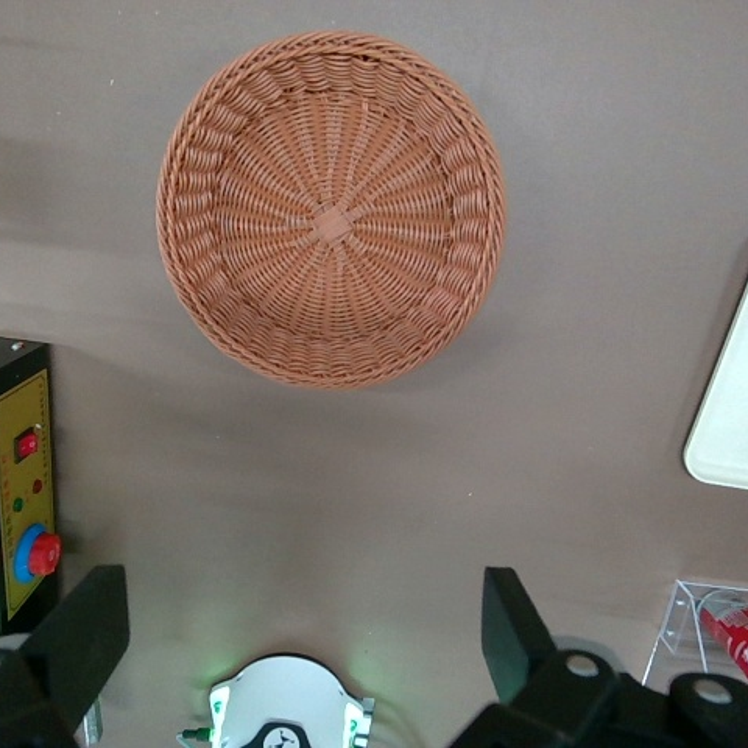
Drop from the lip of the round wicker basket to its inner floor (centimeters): 4.6
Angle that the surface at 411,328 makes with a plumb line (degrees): 37
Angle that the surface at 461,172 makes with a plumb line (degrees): 34
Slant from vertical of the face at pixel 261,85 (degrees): 34
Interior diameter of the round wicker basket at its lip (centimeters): 27.5
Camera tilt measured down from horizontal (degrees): 72
